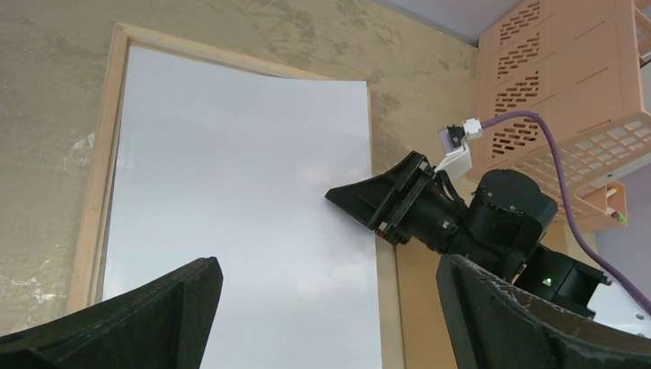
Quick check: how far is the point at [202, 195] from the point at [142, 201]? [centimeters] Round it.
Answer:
6 cm
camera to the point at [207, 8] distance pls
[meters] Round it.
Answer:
0.52 m
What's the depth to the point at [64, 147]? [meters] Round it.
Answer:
0.41 m
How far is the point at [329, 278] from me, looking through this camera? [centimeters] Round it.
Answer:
49 cm
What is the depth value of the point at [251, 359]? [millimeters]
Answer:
427 mm
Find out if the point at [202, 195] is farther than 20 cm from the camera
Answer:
yes
